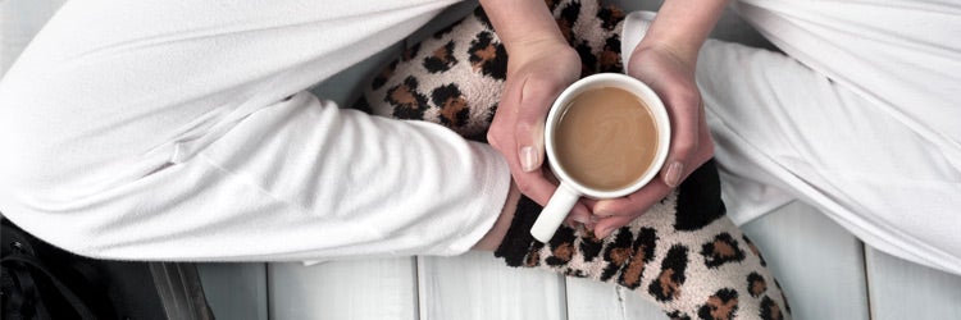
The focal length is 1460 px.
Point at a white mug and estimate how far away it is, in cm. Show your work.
Location: (565, 178)
Edges: (536, 238), (642, 82)
Span in pixels = sqrt((642 - 536)**2 + (238 - 82)**2) = 189 px
Physical span ~ 12.0 cm
Depth = focal length * physical span / span in pixels = 1460 * 12.0 / 189 = 92.7 cm
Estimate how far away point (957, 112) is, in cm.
104.3
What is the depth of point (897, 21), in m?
1.03
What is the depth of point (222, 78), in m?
1.02
